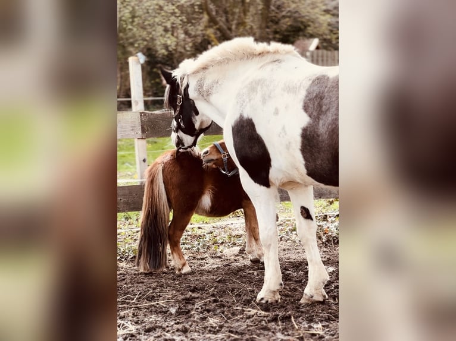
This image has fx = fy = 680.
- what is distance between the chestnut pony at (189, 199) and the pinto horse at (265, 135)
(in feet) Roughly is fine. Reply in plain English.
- I get 3 ft.
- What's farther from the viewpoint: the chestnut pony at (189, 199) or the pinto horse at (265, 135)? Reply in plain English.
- The chestnut pony is farther.
